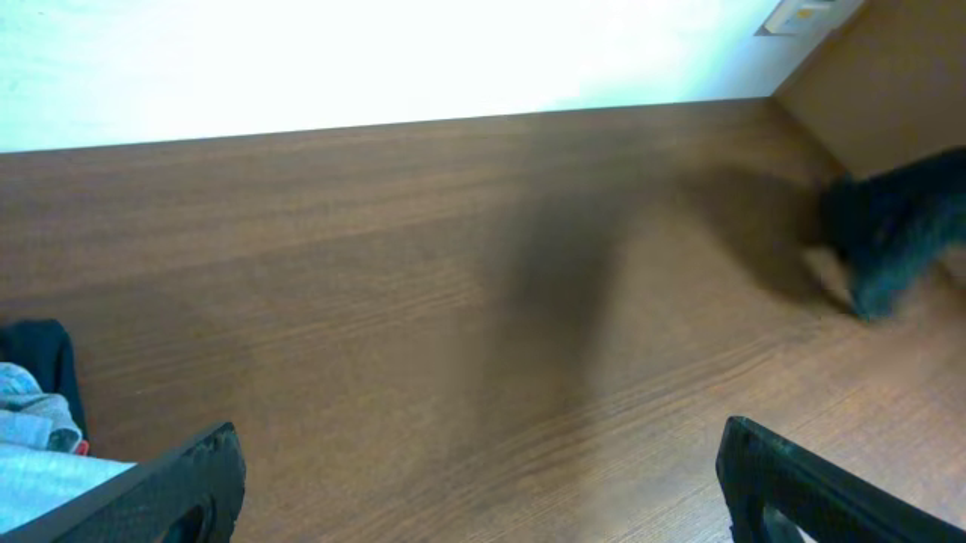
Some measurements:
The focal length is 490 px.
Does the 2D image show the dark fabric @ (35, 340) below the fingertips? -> no
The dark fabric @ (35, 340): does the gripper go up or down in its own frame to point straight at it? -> down
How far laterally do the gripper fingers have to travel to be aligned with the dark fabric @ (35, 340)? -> left by 298 millimeters
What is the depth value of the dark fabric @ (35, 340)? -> 322 millimeters
